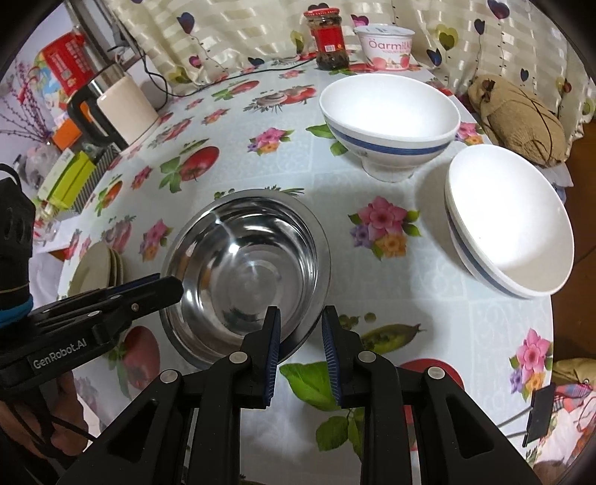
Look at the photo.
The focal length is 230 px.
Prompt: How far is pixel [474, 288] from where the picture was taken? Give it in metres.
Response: Approximately 0.130 metres.

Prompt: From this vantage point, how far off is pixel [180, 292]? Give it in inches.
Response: Pixel [180, 292] sits about 5.5 inches away.

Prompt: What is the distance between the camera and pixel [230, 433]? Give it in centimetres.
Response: Roughly 4.6 centimetres.

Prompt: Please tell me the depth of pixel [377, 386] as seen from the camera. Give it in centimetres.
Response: Approximately 6.2 centimetres.

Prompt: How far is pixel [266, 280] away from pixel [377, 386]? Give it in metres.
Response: Roughly 0.123 metres in a straight line.

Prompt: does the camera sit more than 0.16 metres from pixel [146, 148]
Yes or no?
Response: yes

